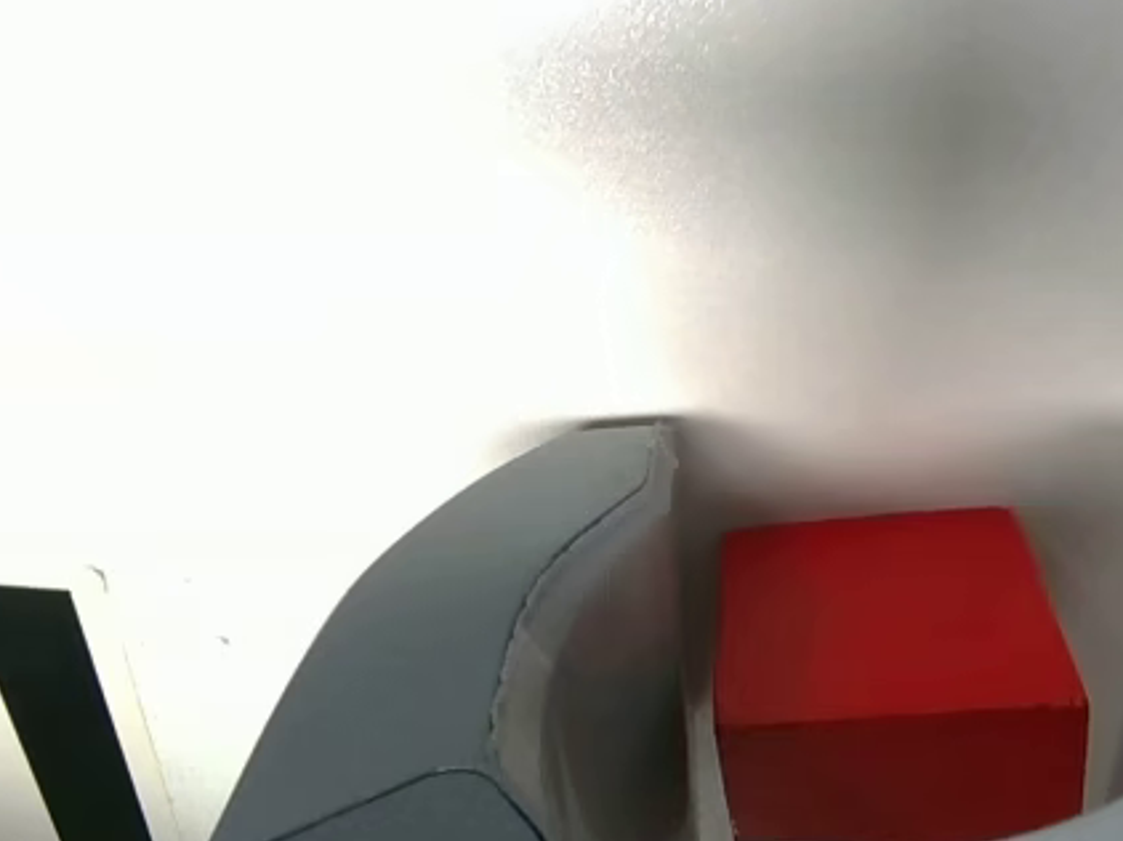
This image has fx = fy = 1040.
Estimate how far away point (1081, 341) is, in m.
0.127
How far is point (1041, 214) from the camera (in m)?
0.120
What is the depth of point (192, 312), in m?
0.133
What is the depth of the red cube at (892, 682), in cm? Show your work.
Real size ≈ 4.0 cm
Edge pixels: (715, 695), (1076, 670)
Apparent size = √((1076 - 715)² + (695 - 670)²) = 362 px
Distance from the camera = focal length × real size / apparent size = 1040 × 4.0 / 362 = 11.5 cm
